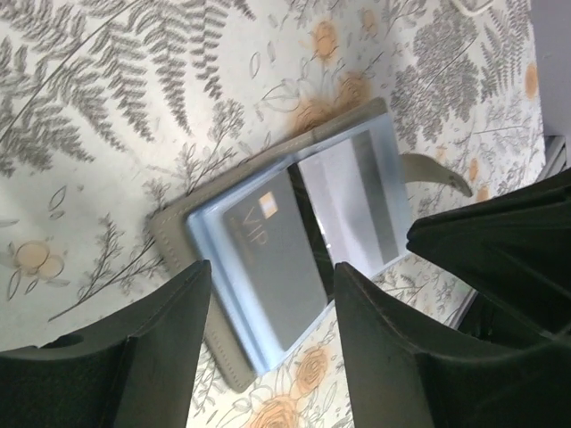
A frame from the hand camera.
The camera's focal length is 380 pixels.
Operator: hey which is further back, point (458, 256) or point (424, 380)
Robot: point (458, 256)
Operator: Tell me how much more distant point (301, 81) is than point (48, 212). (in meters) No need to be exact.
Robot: 0.08 metres
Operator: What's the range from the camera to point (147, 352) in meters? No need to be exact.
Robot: 0.08 metres
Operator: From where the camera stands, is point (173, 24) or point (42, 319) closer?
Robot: point (42, 319)
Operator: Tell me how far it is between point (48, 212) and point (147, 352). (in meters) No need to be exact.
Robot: 0.09 metres
